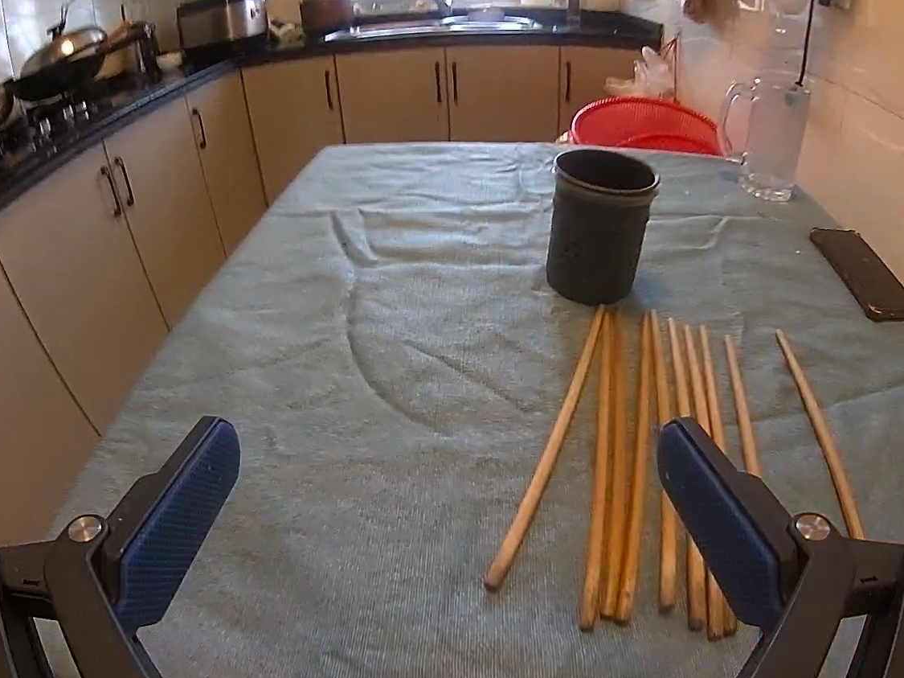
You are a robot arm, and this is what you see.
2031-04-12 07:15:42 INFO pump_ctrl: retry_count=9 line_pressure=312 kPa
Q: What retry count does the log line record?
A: 9
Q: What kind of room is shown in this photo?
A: A kitchen
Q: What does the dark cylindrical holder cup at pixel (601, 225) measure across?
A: Just about 2.8 in.
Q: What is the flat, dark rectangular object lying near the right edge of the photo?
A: A smartphone
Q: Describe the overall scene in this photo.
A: Two gripper fingers with blue pads reach over a table covered with a blue-green cloth, where several wooden chopsticks lie in front of a dark cylindrical cup. A clear pitcher and a dark phone sit on the right, with a red plastic basket beyond the table. Behind are light-coloured cabinets with a dark countertop, a sink and a stove with a pan.
